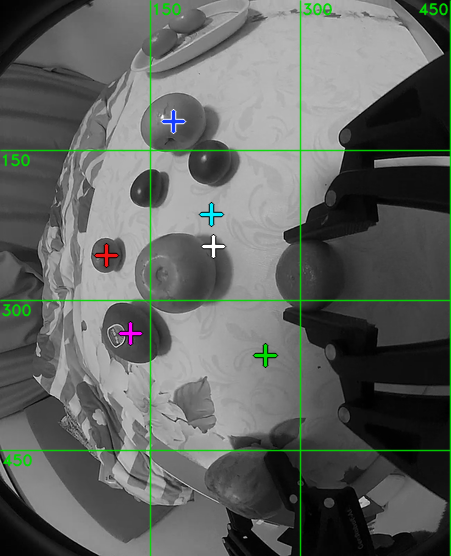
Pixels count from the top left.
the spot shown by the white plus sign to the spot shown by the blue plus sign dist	101 mm
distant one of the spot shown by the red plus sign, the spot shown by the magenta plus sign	the spot shown by the red plus sign
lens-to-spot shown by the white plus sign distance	152 mm
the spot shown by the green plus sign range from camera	139 mm
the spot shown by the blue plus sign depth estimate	120 mm
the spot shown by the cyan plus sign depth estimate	152 mm
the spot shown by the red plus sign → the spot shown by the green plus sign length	173 mm
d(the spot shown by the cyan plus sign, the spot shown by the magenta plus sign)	113 mm
